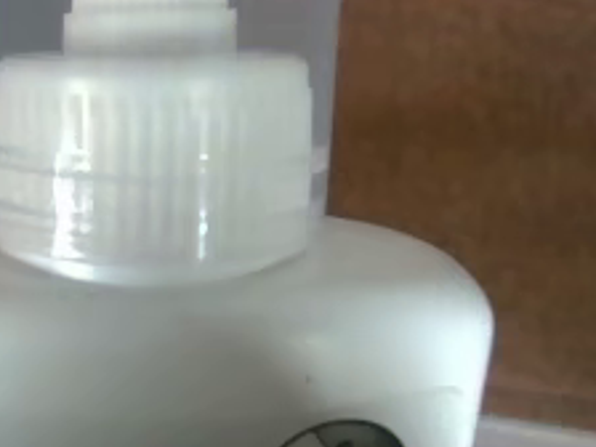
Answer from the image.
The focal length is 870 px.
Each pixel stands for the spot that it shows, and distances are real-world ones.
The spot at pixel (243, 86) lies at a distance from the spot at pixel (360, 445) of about 2.9 centimeters.
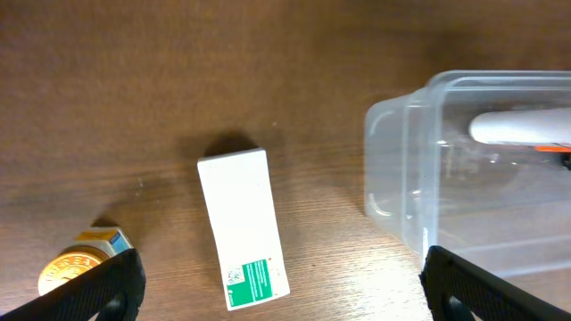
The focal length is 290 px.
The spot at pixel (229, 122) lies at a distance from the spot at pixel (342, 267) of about 17.0 centimeters.
